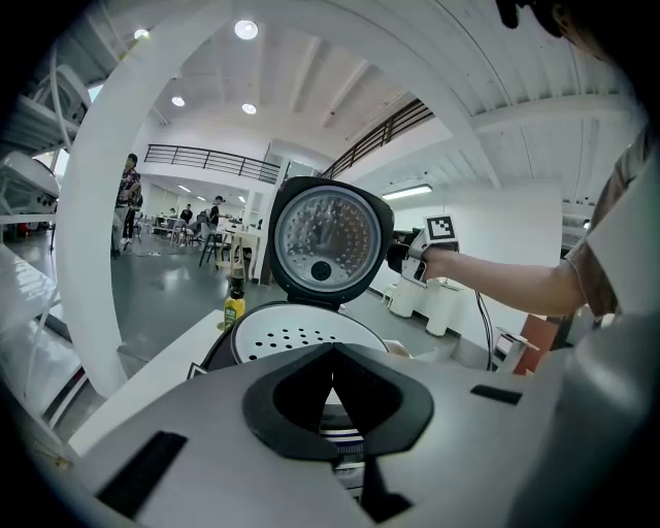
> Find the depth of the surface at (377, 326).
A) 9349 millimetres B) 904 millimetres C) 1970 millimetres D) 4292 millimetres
C)
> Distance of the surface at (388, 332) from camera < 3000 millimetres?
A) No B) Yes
B)
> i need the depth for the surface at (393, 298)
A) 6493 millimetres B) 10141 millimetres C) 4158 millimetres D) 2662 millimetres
D)
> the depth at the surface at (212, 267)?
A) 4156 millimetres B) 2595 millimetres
B)
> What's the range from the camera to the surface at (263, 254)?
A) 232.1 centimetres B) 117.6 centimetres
A)
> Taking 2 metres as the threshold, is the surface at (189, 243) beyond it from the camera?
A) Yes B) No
A)
